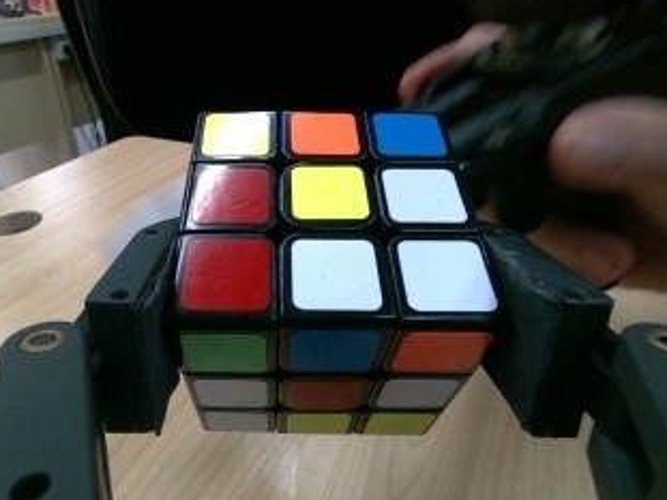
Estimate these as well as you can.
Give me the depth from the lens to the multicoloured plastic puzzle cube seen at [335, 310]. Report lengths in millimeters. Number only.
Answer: 78
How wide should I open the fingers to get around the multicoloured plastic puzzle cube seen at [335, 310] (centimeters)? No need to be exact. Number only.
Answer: 6
